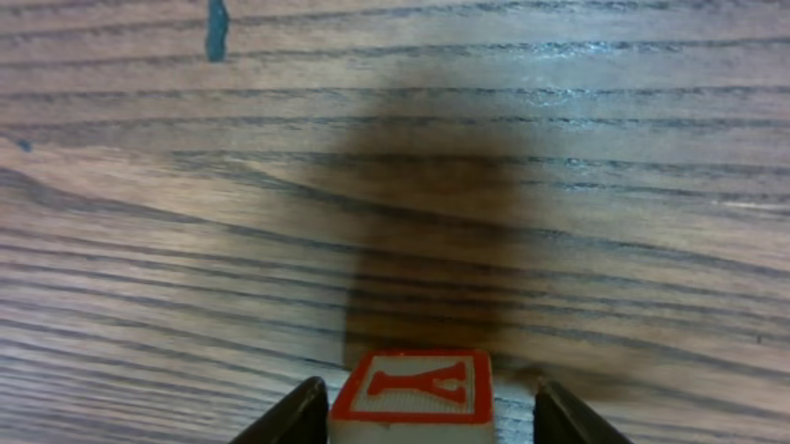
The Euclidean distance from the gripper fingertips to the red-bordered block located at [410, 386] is 12 mm.
